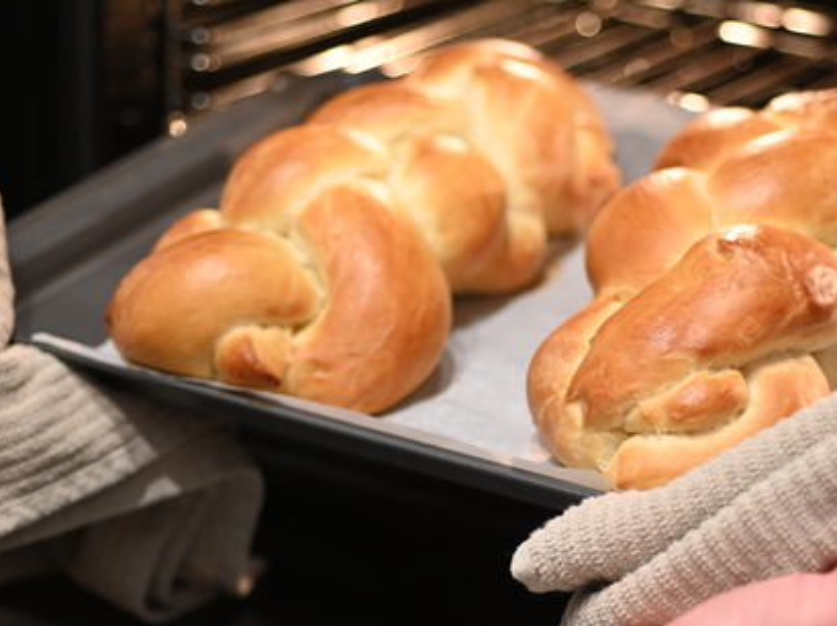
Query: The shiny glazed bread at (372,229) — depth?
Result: Maybe 82.9 centimeters.
